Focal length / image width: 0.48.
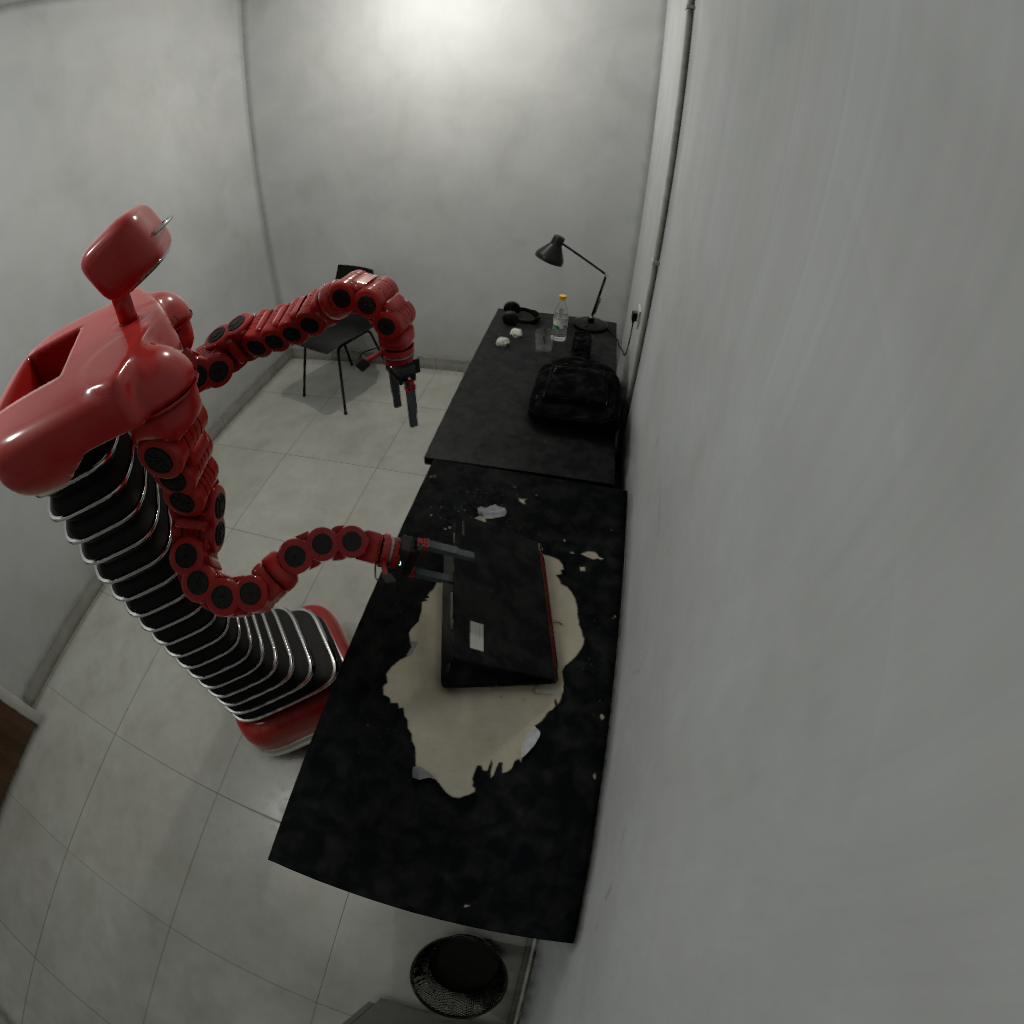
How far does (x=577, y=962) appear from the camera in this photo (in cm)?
58.6

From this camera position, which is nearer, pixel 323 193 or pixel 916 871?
pixel 916 871

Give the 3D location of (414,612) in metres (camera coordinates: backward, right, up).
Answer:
(-1.143, -0.234, -0.241)

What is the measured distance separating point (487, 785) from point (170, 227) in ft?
9.630

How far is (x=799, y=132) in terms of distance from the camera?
1.025ft

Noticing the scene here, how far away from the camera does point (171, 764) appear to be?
1420mm

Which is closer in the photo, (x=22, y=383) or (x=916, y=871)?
(x=916, y=871)

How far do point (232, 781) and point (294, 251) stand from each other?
10.242ft

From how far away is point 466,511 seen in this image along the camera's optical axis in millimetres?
1374

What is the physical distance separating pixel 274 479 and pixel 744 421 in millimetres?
2573

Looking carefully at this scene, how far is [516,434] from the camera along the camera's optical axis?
5.314ft

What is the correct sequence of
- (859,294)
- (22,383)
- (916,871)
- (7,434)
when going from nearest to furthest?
1. (916,871)
2. (859,294)
3. (7,434)
4. (22,383)

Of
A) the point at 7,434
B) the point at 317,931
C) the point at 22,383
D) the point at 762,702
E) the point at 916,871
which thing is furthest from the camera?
the point at 317,931

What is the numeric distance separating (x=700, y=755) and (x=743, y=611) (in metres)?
0.152

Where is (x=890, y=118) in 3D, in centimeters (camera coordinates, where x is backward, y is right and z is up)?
(-17.1, 24.0, 25.0)

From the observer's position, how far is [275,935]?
1.058 meters

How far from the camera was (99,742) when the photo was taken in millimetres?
1405

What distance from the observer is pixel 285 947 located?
1035 mm

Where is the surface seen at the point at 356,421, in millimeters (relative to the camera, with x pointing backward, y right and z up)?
(-2880, -957, 557)

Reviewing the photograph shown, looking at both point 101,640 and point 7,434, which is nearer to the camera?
point 7,434

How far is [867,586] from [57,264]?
268.5 centimetres

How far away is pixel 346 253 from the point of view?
2.763 metres

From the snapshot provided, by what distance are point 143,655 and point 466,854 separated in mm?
1851
